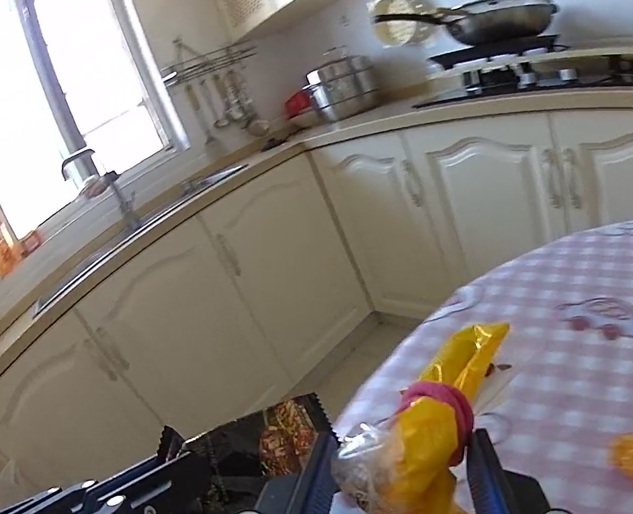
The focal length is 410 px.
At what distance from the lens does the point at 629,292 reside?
0.253 meters

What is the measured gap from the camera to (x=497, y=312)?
30.3 cm

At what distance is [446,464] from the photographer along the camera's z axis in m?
0.096

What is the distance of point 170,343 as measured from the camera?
1.094m

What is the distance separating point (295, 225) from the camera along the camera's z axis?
1.344 m

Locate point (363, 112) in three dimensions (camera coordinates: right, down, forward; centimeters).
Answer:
(15.9, -56.7, 154.5)

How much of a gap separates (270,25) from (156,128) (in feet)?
2.178

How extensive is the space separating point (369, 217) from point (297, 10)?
992 mm

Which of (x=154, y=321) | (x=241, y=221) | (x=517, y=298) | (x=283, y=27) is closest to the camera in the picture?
(x=517, y=298)

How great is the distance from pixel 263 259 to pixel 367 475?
1.195m

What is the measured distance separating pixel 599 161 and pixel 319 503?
86.4cm

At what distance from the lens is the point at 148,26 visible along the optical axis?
1505mm

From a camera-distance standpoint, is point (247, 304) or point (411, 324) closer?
point (247, 304)

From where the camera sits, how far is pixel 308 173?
1.358 metres

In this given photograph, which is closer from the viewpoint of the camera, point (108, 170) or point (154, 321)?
point (154, 321)

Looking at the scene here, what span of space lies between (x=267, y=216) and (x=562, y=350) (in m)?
1.103

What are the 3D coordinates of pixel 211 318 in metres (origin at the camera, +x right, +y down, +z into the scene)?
(-0.309, 0.166, 1.175)

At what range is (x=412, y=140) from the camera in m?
1.033

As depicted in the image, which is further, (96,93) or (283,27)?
(283,27)

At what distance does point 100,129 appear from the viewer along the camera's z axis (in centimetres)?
158.8

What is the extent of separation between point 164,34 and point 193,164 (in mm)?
631

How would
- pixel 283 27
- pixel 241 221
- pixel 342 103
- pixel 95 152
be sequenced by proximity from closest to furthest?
1. pixel 241 221
2. pixel 95 152
3. pixel 342 103
4. pixel 283 27

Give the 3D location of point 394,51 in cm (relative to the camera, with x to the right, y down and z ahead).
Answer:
(27.1, -85.2, 152.7)
